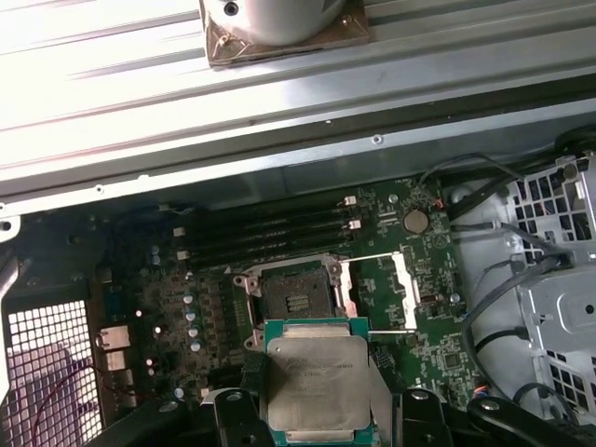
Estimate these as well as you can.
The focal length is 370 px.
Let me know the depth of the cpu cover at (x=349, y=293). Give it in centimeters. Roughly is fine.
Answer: 31 cm
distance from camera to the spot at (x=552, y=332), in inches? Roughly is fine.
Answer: 9 in
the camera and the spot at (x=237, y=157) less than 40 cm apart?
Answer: Yes
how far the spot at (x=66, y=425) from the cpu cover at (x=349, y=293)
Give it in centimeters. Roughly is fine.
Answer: 22 cm
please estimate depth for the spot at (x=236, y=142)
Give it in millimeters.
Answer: 179 mm
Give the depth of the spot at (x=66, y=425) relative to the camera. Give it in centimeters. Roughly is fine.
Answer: 24 cm
